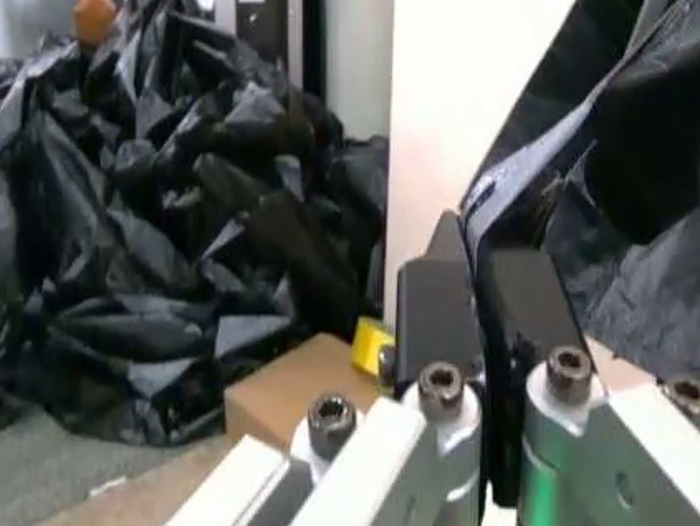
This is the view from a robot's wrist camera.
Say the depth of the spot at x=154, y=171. Its depth is about 796 mm.
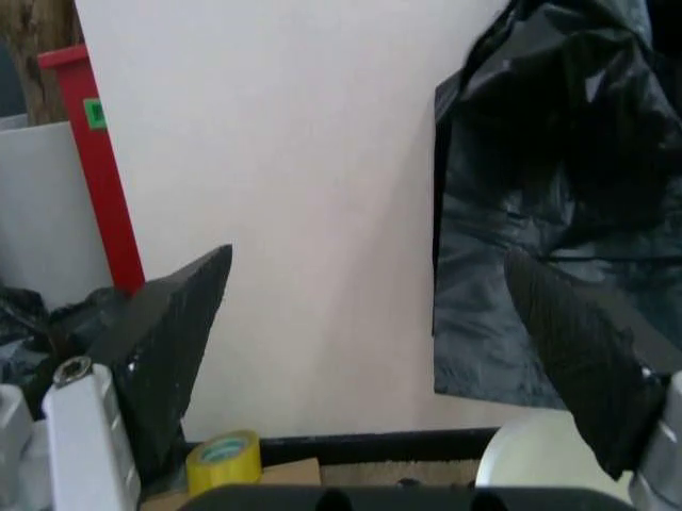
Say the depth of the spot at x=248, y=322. Its depth is about 577 mm.
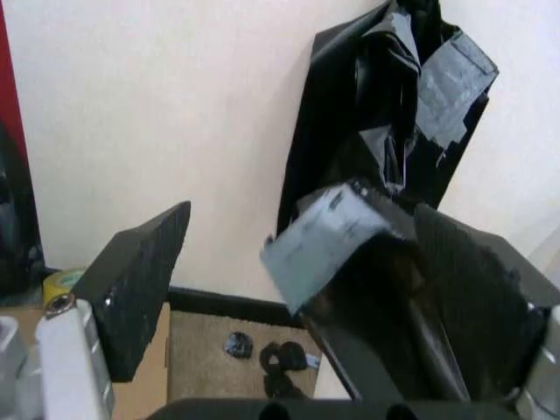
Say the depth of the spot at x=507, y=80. Its depth is about 524 mm.
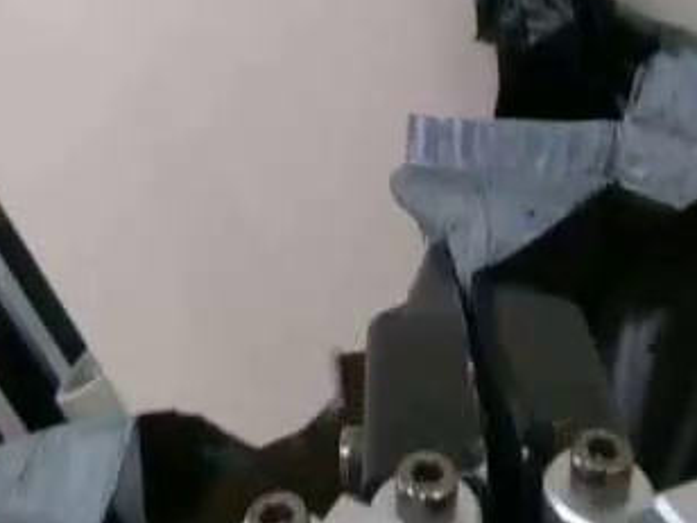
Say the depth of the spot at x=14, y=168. Its depth is about 753 mm.
